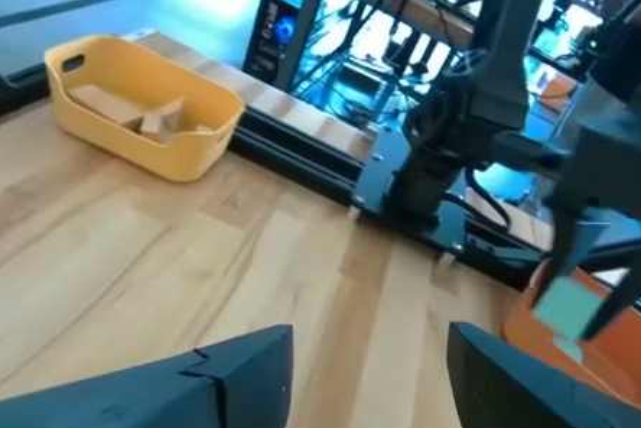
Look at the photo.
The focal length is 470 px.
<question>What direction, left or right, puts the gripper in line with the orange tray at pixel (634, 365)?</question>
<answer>Right.</answer>
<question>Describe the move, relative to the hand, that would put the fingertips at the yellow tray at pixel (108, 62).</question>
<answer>218mm left / 84mm up / 380mm forward.</answer>
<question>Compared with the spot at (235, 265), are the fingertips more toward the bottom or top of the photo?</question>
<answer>Bottom.</answer>
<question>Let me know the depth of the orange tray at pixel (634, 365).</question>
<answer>Roughly 435mm.</answer>
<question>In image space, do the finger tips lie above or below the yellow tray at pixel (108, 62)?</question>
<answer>Below.</answer>
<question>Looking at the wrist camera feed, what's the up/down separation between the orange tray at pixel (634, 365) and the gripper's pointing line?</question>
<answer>182mm down.</answer>
